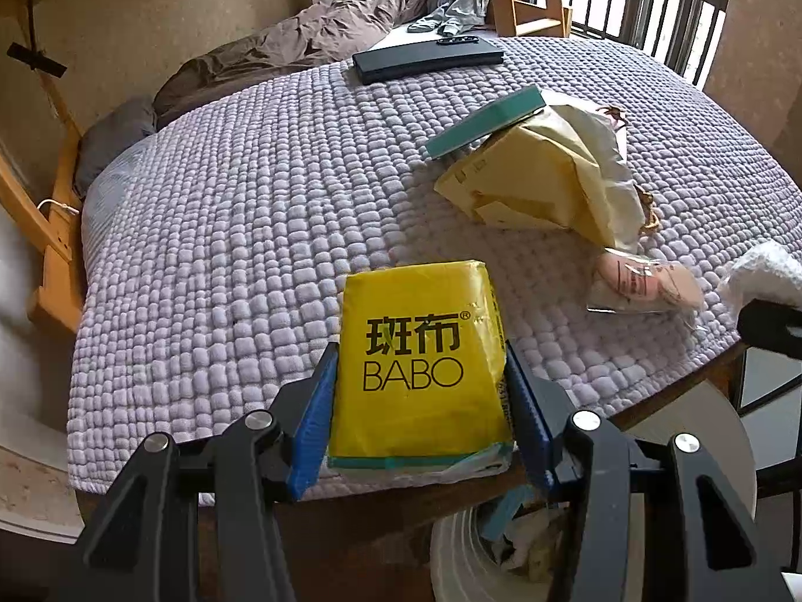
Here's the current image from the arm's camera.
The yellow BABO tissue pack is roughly 0.046 m across.
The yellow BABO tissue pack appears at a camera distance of 0.092 m.
